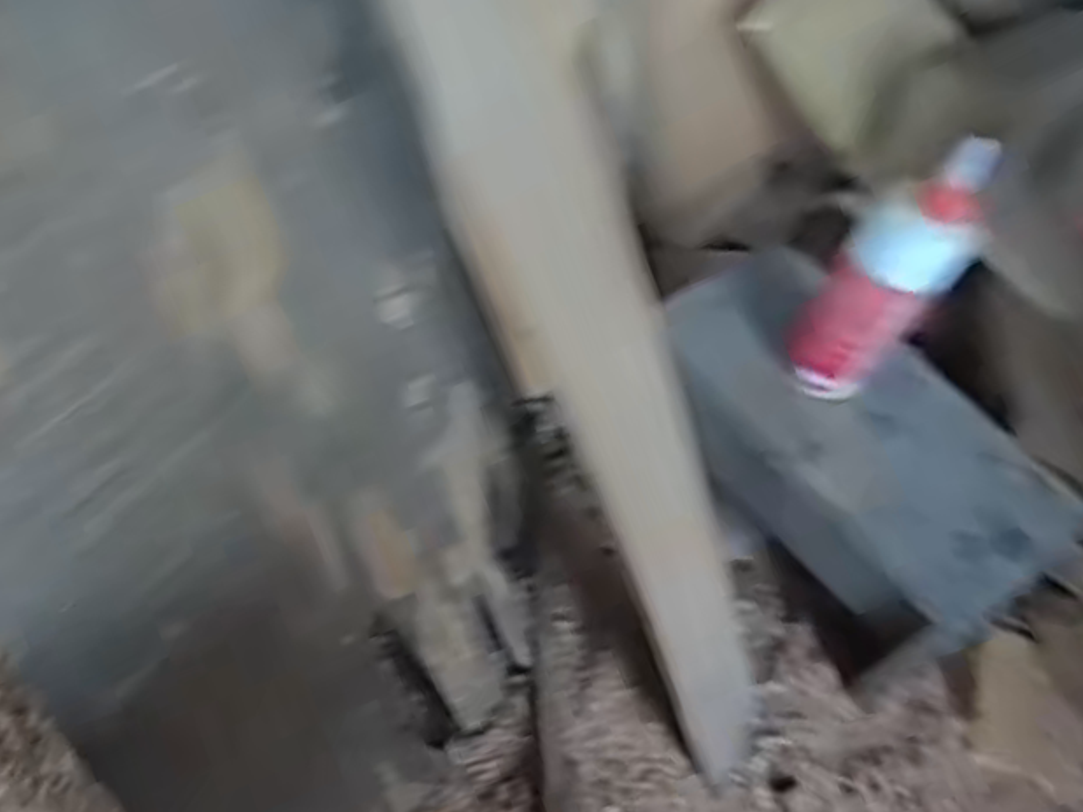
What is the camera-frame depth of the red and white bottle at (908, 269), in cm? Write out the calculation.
Edges: (1000, 145), (795, 378)
Physical span across the line of sight ≈ 23.0 cm
Span in pixels = √((1000 − 795)² + (378 − 145)²) = 310 px
Focal length ≈ 1110 px
Distance from the camera = focal length × physical span / span in pixels = 1110 × 23.0 / 310 = 82.4 cm
